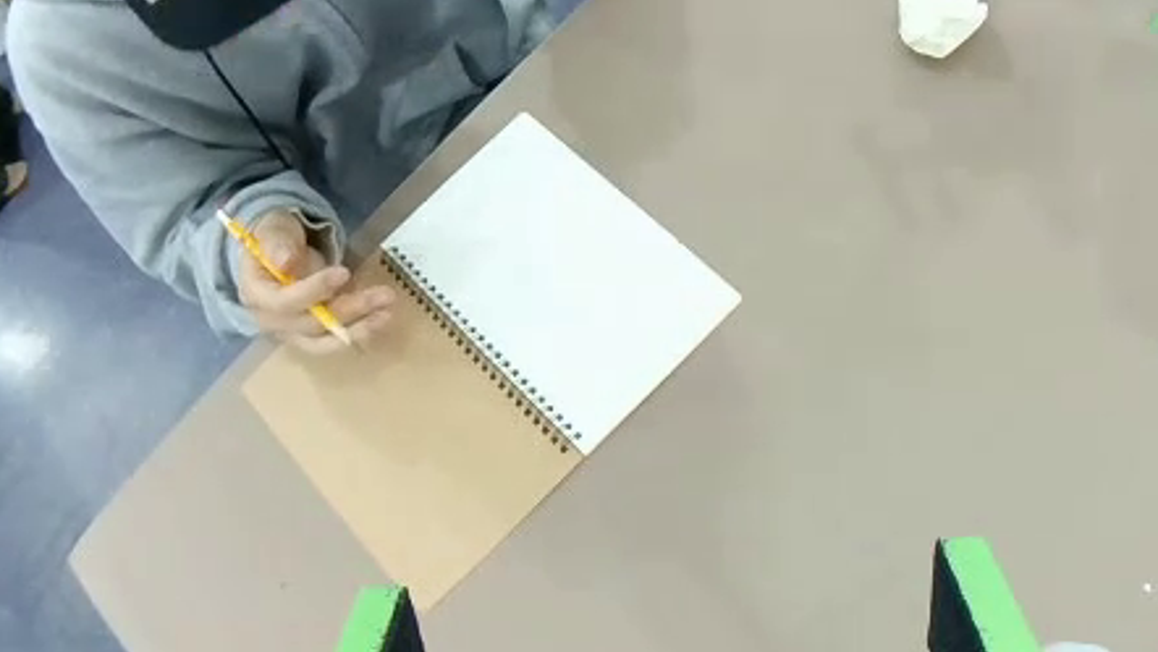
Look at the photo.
What's your best estimate of how long the spiral notebook located at column 551, row 310 is? [inches]
11.1 in
